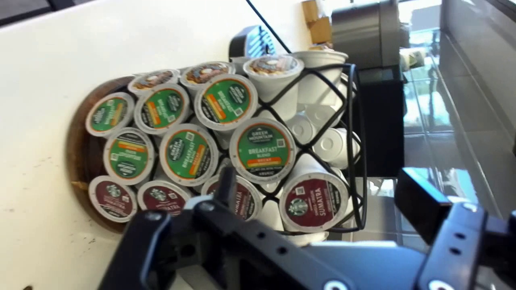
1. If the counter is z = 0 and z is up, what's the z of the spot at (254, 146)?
Approx. 0.200 metres.
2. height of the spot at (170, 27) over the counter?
Approx. 0.000 metres.
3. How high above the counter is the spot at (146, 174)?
Approx. 0.099 metres.
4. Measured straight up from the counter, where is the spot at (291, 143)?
Approx. 0.226 metres.
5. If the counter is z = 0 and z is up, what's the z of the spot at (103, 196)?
Approx. 0.042 metres.
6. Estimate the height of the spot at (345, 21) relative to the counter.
Approx. 0.224 metres.
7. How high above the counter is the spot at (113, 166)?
Approx. 0.067 metres.
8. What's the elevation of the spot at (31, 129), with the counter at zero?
Approx. 0.000 metres.
